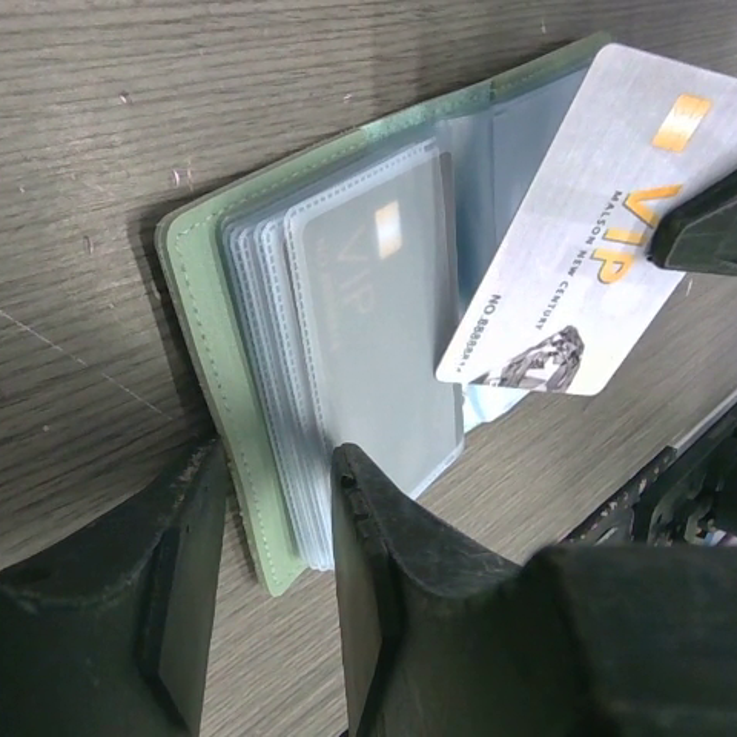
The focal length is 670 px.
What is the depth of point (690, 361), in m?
0.346
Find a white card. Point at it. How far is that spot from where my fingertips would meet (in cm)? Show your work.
Where the fingertips would meet: pixel (272, 452), depth ≈ 14.9 cm
White card: pixel (665, 123), depth ≈ 13.7 cm
Ahead = object depth − fingertip depth = 13.7 − 14.9 = -1.2 cm
Right of the fingertips ≈ 8.2 cm
Down from the fingertips ≈ -7.0 cm
Distance = √(ahead² + right² + down²) = √((-1.2)² + 8.2² + (-7.0)²) = 10.8 cm
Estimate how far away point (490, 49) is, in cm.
17.1
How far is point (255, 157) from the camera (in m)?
0.135
